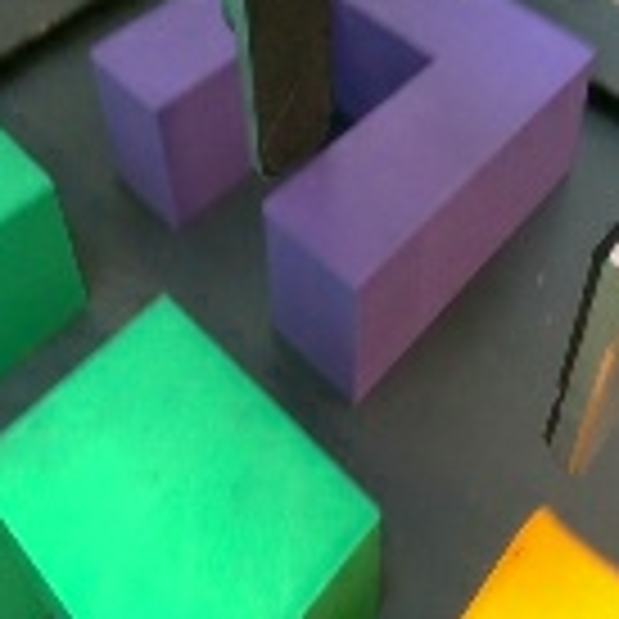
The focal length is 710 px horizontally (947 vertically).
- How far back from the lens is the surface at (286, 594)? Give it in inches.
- About 4.5 in from the camera.
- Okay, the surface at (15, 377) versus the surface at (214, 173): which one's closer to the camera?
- The surface at (15, 377) is nearer the lens.
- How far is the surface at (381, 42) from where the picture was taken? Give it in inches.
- The surface at (381, 42) sits about 8.3 in away.
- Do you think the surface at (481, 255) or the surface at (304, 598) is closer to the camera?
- That would be the surface at (304, 598).
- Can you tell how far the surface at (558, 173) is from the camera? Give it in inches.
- I'd estimate 8.3 in.
